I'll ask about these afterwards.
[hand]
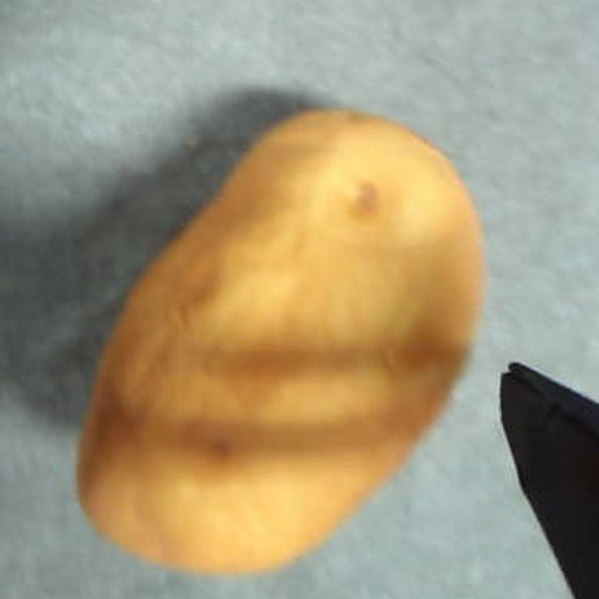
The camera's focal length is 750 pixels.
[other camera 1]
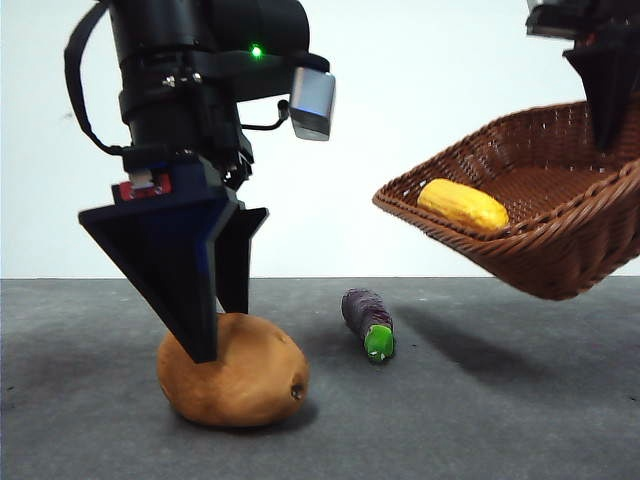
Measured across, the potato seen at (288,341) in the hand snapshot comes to 57 millimetres.
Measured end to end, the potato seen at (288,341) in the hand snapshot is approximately 93 millimetres.
